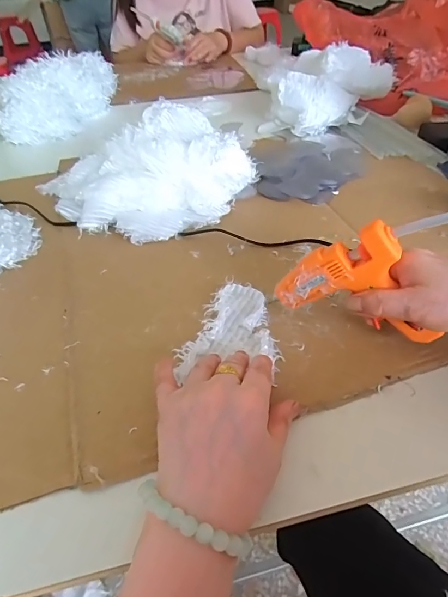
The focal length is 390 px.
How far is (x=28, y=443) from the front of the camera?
0.996 feet

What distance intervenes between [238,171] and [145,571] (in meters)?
0.460

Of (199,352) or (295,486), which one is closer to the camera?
(295,486)

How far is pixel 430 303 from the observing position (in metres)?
0.292

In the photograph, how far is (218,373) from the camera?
284mm

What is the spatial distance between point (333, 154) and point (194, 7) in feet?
3.163

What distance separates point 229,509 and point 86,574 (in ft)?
0.340

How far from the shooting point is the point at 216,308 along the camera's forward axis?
0.387 m

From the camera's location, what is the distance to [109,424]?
0.311 m

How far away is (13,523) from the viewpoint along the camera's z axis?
0.870 ft

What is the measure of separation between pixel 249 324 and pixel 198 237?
0.159 meters

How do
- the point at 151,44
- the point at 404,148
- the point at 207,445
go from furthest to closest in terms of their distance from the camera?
the point at 151,44, the point at 404,148, the point at 207,445

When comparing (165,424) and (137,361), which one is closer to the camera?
(165,424)

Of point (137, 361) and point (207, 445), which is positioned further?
point (137, 361)

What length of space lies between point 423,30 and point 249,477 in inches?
38.41

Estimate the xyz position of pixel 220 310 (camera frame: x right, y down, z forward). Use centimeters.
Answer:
(-0.3, 1.2, 38.3)

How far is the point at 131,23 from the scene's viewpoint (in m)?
1.255

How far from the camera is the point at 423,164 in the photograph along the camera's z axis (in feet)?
2.011

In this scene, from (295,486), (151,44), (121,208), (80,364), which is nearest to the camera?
(295,486)

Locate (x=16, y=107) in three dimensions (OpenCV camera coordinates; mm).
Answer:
(-378, -348, 716)

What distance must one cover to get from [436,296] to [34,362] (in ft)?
1.117

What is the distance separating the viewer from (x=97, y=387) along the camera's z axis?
0.332m

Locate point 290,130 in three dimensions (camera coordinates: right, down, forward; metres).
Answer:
(0.121, -0.304, 0.711)
